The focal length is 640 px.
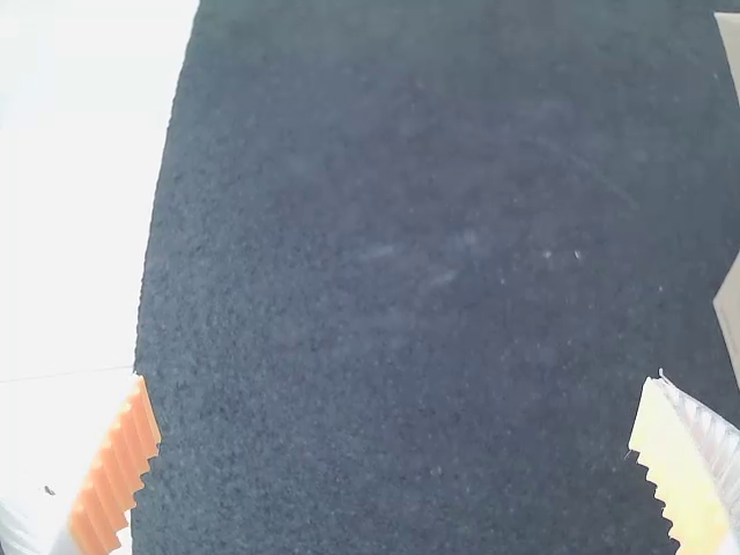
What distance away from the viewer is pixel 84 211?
0.497 metres

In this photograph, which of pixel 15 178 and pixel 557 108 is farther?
pixel 15 178

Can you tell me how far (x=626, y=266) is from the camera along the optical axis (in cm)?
39.6

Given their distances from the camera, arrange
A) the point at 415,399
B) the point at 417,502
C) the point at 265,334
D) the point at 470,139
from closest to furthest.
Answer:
1. the point at 417,502
2. the point at 415,399
3. the point at 265,334
4. the point at 470,139

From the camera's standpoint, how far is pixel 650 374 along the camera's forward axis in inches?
14.11

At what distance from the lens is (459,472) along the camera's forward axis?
0.347m

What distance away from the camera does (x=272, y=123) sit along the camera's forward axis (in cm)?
50.3

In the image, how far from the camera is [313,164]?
1.550 feet

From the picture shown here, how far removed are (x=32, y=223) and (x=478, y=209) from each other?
1.329ft

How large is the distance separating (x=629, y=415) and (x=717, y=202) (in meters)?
0.180

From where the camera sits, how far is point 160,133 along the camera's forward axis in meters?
0.525

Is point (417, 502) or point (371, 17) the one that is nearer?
point (417, 502)

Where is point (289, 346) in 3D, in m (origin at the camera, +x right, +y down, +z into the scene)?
(-0.069, 0.036, 0.401)

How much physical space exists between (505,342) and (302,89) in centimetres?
28.5

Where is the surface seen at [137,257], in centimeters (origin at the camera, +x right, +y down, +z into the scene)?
(-20.4, -2.5, 46.0)

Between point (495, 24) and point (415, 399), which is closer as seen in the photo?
point (415, 399)

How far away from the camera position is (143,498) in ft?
1.180

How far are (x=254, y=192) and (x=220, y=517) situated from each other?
241mm

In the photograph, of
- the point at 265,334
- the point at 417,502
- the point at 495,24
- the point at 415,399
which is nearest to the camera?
the point at 417,502

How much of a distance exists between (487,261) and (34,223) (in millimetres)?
413

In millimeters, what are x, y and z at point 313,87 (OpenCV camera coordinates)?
(-73, -172, 518)

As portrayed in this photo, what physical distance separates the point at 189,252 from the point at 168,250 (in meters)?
0.020

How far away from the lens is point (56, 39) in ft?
2.207
